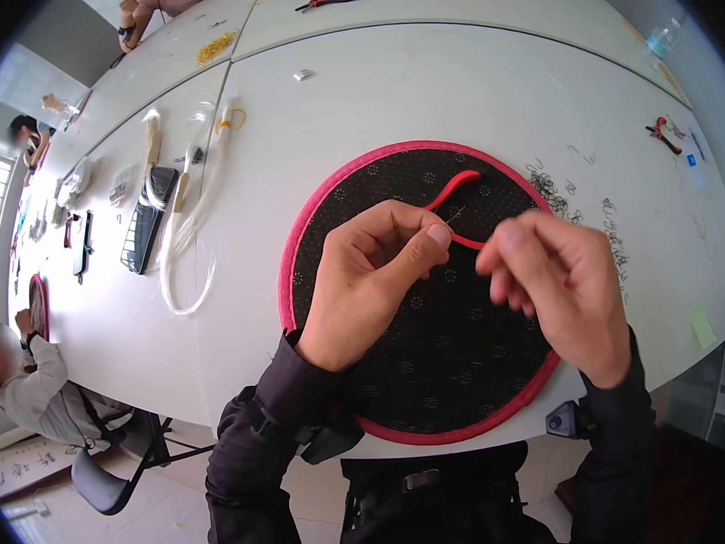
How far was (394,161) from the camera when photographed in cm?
26.6

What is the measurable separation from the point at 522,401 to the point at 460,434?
7.1 centimetres

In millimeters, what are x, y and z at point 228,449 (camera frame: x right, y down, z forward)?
(-125, 162, 196)

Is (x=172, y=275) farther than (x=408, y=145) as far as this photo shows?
Yes

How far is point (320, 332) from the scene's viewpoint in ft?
0.56

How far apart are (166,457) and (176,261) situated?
93.3 centimetres

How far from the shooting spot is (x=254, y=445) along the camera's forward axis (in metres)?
0.19

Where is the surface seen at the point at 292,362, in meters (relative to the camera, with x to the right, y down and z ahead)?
(-0.048, 0.061, 0.178)

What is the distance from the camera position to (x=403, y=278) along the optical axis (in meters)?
0.16

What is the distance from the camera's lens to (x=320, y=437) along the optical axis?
7.84 inches

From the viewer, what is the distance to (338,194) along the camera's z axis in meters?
0.27

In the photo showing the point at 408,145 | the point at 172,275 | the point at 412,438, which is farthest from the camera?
the point at 172,275

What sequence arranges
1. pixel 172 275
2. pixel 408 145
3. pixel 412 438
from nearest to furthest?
pixel 412 438 → pixel 408 145 → pixel 172 275

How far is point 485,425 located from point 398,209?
0.708 feet

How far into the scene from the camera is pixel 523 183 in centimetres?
24.6

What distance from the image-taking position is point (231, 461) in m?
0.19

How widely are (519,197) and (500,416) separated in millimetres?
219

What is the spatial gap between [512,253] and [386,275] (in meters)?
0.07

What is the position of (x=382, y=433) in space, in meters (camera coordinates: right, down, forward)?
(0.020, 0.153, 0.232)

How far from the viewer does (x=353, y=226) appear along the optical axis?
18.1cm

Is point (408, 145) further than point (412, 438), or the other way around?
point (408, 145)

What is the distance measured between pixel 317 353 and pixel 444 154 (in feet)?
0.74
